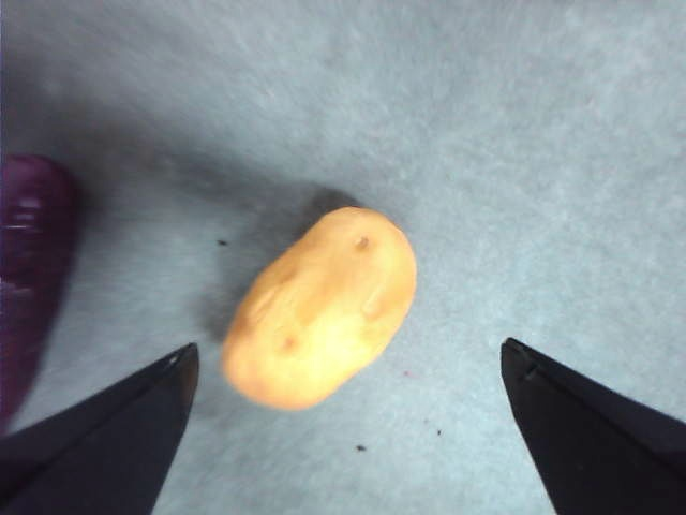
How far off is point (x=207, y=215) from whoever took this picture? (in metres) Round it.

around 0.24 metres

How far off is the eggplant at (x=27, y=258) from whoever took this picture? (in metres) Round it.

around 0.20 metres

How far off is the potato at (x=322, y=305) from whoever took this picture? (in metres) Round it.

around 0.19 metres

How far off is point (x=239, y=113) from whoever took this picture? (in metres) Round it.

around 0.24 metres

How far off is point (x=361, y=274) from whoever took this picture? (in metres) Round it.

around 0.19 metres

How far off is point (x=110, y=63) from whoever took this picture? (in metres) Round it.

around 0.24 metres

